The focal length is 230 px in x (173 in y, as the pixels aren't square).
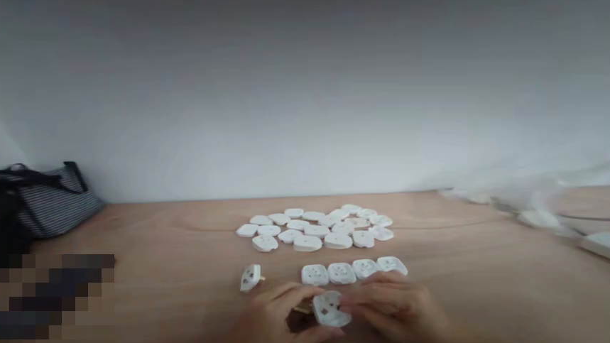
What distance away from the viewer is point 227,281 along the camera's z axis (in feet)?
1.055

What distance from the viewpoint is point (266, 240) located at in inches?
16.31

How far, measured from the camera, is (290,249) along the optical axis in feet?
1.284

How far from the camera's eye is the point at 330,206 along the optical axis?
570 mm

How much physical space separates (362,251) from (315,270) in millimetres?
100

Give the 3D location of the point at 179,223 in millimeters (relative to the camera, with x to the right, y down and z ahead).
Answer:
(-289, 160, 517)

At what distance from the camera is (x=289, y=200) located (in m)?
0.627

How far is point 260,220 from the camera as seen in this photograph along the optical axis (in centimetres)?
50.3

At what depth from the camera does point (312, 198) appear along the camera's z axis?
0.631m

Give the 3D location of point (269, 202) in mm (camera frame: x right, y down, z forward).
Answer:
(-96, 114, 620)

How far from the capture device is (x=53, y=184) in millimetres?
509

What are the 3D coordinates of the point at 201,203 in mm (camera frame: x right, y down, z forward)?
(-289, 118, 634)

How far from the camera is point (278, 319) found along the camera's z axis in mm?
198

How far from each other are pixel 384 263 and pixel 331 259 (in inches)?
3.31

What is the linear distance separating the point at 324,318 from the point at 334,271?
108 millimetres

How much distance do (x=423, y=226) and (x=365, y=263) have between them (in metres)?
0.194
